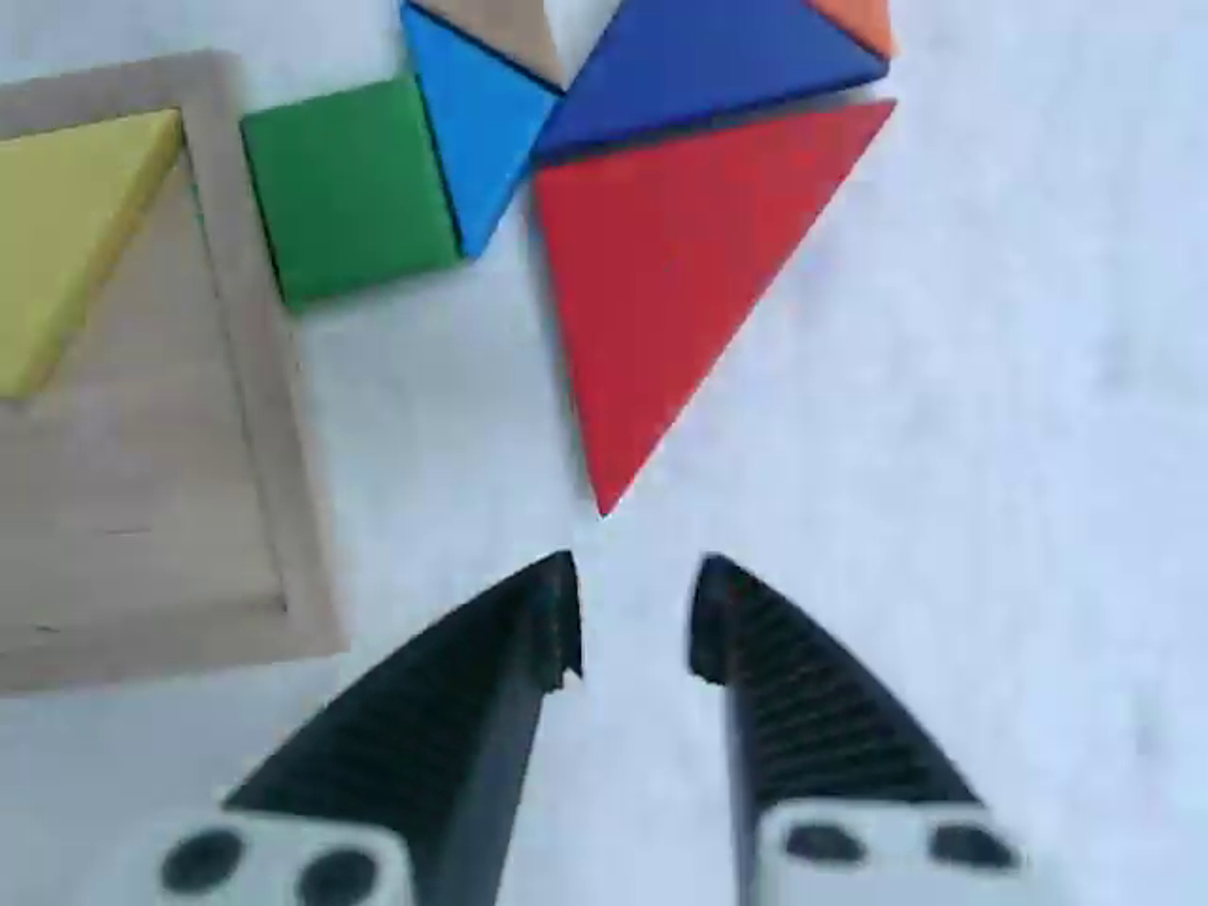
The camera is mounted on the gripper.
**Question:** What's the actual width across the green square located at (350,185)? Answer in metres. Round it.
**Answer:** approx. 0.04 metres

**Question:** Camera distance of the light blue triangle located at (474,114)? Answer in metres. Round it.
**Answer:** approx. 0.17 metres

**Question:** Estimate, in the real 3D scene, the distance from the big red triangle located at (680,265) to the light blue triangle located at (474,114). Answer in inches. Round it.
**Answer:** approx. 2 inches

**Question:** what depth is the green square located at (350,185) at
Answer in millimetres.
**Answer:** approx. 169 millimetres

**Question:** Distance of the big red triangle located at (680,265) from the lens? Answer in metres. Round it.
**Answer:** approx. 0.17 metres

